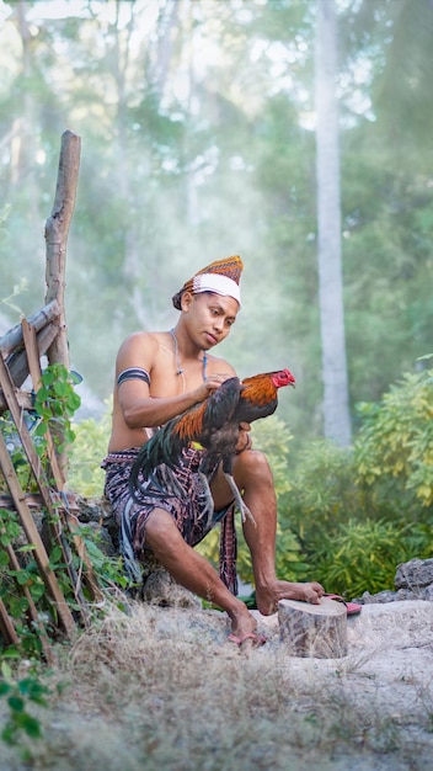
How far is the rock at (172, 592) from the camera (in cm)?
413.7
